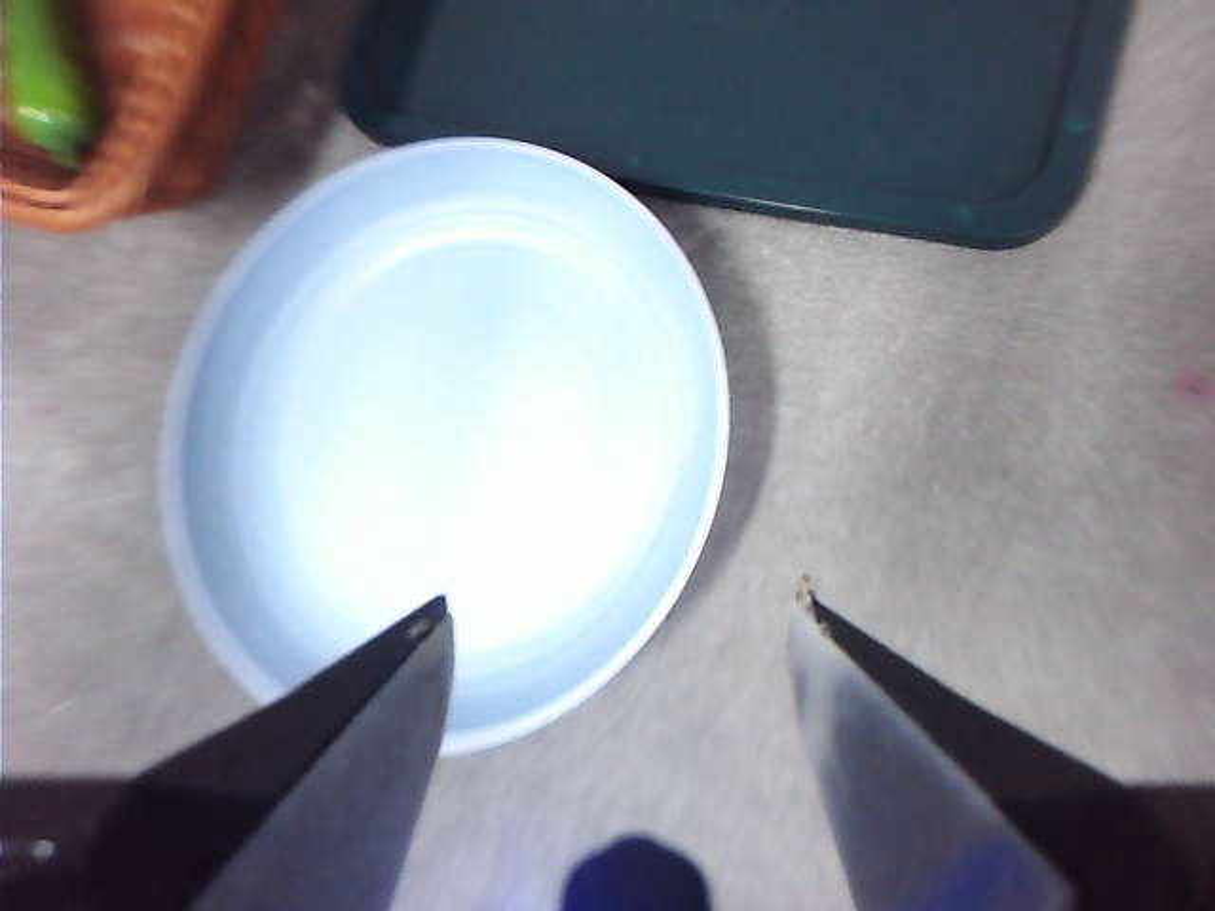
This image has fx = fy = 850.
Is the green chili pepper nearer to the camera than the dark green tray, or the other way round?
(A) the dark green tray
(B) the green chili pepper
(A)
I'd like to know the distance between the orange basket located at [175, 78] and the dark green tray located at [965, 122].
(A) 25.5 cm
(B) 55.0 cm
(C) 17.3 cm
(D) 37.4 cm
(A)
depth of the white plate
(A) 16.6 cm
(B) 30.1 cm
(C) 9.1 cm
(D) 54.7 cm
(B)
